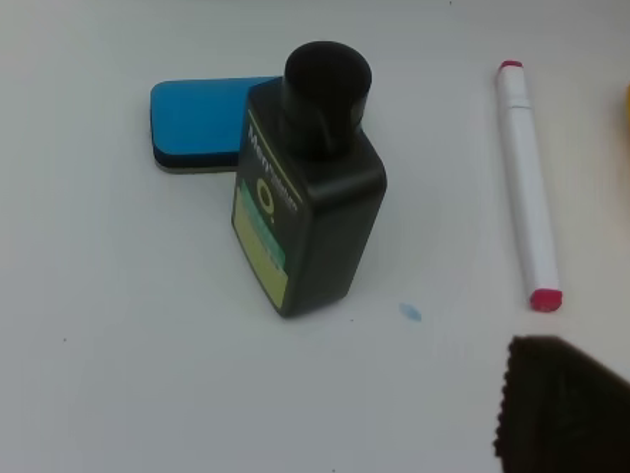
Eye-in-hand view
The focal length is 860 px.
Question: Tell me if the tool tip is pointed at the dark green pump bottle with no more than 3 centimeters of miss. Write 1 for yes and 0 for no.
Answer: 0

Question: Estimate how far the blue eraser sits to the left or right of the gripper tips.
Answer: Left 0.4 centimeters.

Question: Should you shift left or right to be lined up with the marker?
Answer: Right.

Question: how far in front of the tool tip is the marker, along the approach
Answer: Approximately 32.8 centimeters.

